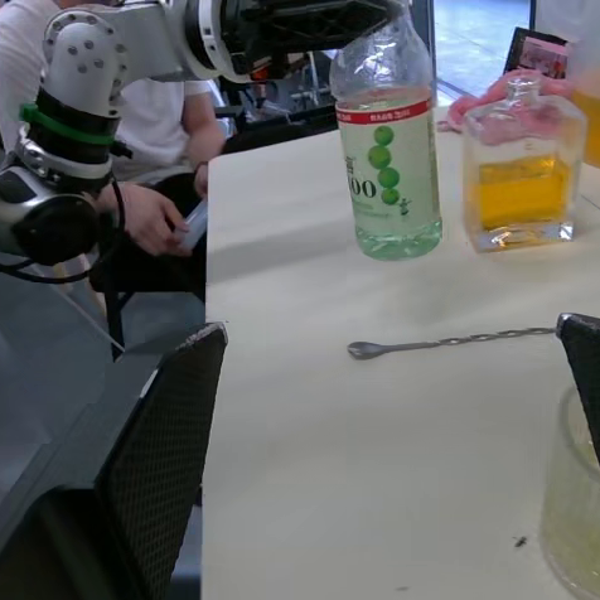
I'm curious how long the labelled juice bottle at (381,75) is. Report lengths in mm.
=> 179 mm
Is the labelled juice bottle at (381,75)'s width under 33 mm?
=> no
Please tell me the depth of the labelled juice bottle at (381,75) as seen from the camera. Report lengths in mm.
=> 337 mm
